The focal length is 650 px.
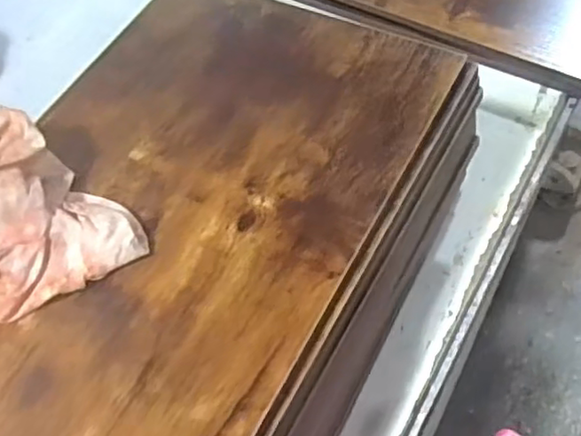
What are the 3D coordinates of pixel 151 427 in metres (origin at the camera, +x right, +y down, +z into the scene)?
(-0.073, 0.116, 0.397)

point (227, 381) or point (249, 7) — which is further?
point (249, 7)

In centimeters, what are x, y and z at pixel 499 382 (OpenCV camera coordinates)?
(45.9, 36.0, 137.8)

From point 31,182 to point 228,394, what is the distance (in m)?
0.186

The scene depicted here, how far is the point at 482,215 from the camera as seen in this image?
635 mm

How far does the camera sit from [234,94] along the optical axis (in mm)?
505

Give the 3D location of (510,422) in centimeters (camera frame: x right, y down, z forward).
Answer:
(46.9, 43.5, 133.9)

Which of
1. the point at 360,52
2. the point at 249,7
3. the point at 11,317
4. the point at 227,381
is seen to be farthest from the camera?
the point at 249,7

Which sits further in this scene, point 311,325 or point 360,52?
point 360,52

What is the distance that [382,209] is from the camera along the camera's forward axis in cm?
43.3

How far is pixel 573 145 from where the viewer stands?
147.2cm

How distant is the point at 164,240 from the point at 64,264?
59 mm

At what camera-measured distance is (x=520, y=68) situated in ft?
2.222

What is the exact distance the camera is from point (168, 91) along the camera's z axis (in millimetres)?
526

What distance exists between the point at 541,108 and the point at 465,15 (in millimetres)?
138

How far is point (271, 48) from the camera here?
522 millimetres

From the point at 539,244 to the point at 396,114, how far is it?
1.183 metres

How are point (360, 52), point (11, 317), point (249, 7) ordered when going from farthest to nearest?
point (249, 7)
point (360, 52)
point (11, 317)

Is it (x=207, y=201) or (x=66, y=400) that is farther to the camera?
(x=207, y=201)

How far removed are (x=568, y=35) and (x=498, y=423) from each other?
0.945m

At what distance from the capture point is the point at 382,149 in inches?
17.75

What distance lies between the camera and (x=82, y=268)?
44.6cm

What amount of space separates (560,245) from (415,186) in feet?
3.911
